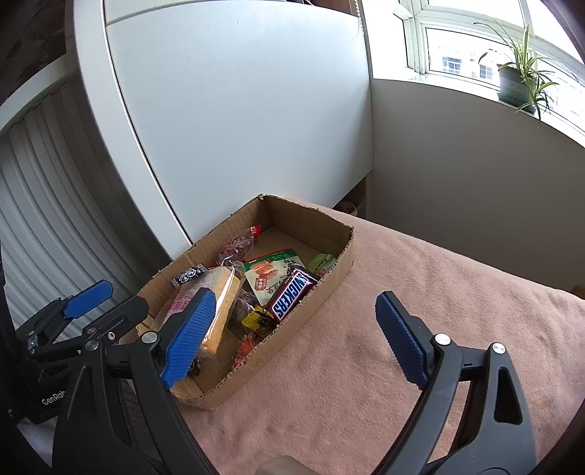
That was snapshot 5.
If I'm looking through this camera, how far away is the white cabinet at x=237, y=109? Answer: 293 millimeters.
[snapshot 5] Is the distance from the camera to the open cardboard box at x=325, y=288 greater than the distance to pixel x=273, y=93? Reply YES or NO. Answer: NO.
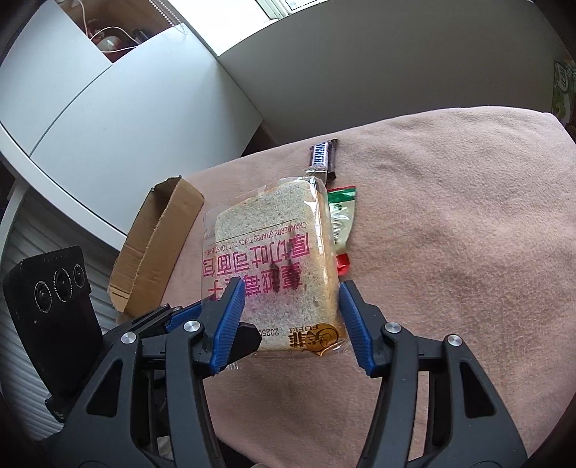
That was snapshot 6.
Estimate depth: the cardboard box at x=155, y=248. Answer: 300 millimeters.
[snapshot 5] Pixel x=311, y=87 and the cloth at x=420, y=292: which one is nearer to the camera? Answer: The cloth at x=420, y=292.
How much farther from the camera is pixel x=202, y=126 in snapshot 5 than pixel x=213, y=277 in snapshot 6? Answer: 128 millimeters.
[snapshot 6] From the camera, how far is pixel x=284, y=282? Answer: 115 millimeters.
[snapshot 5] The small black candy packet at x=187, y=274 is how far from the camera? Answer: 240 millimeters.
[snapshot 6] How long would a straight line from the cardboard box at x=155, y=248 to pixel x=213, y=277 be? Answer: 231 millimeters.
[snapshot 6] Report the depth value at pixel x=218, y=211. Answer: 158 millimeters.
